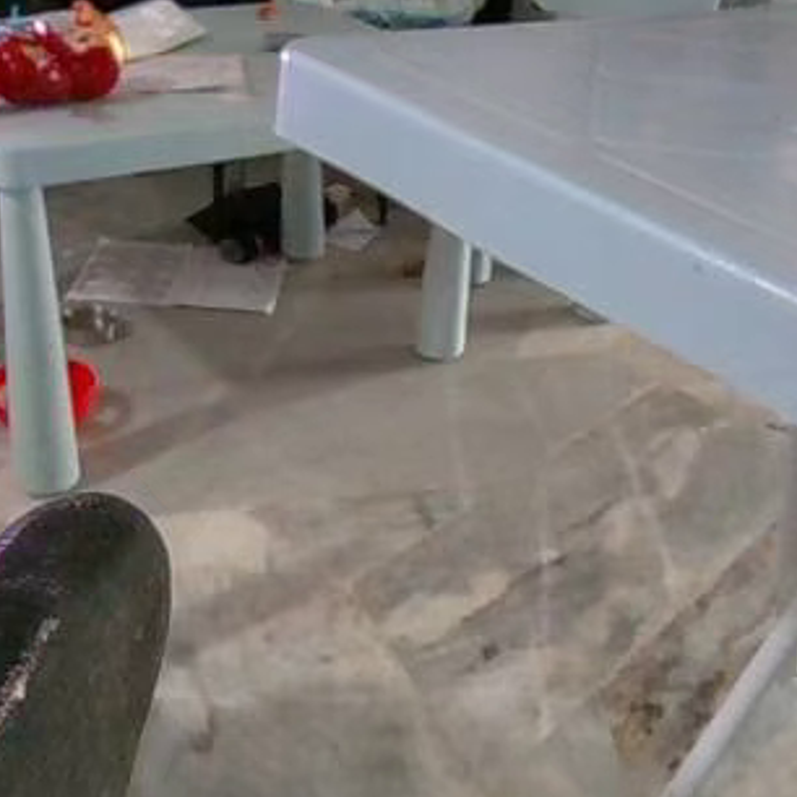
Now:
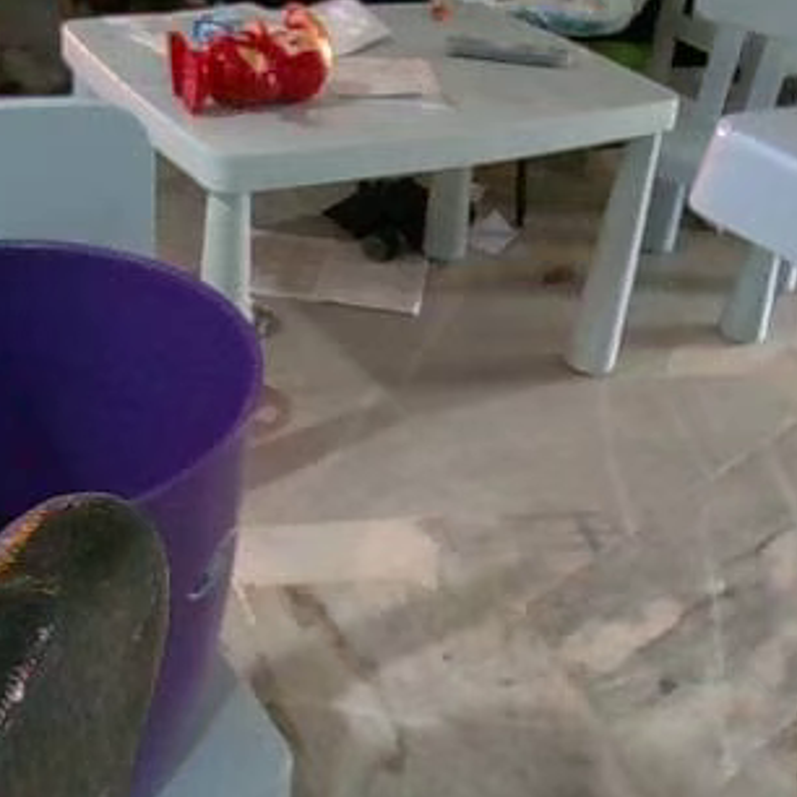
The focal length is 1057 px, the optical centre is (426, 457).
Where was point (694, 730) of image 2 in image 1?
[512, 693]
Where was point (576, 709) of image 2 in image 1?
[395, 681]
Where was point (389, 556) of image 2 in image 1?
[217, 544]
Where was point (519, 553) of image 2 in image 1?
[351, 534]
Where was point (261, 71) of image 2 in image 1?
[43, 67]
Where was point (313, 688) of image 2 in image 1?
hidden
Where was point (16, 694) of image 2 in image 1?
on the gripper
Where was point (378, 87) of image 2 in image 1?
[183, 82]
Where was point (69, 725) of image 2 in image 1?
on the gripper
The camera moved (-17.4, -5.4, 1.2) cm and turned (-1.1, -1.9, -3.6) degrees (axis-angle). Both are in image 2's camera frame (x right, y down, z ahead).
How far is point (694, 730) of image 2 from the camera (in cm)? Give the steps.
In image 1: (512, 693)
Lens distortion: small
With the camera's turn undone = (512, 693) rotated by (1.1, 1.9, 3.6) degrees = (533, 678)
Shift in x = 533 - 694 = -161 px
Pixels from centre = 533 - 426 = 107 px
Depth = (focal length * move right - pixels from centre * move ahead) / shift = (1057 * (-17.4) - 107 * 1.2) / (-161) = (-18391.8 - 128.4) / (-161) = -18520.2 / (-161) = 115.0 cm
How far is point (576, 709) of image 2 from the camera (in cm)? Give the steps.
In image 1: (395, 681)
Lens distortion: small
With the camera's turn undone = (395, 681) rotated by (1.1, 1.9, 3.6) degrees = (417, 658)
Shift in x = 417 - 576 = -159 px
Pixels from centre = 417 - 426 = -9 px
Depth = (focal length * move right - pixels from centre * move ahead) / shift = (1057 * (-17.4) - (-9) * 1.2) / (-159) = (-18391.8 - (-10.8)) / (-159) = -18381 / (-159) = 115.6 cm
